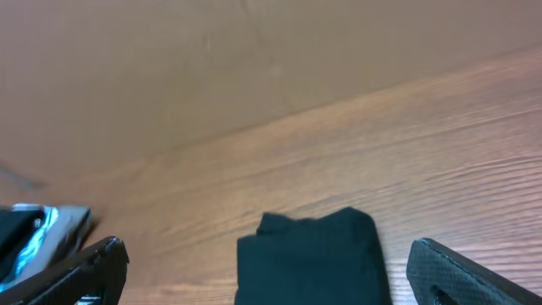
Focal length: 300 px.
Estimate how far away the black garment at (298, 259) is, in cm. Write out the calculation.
Physical size: about 19.3 cm
Endpoints: (238, 259), (382, 259)
Size in the image = 382 - 238 = 144 px
Distance = focal length * physical size / size in the image = 300 * 19.3 / 144 = 40.2 cm
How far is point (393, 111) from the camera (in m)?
0.596
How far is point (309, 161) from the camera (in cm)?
58.8
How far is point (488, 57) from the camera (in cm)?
59.8
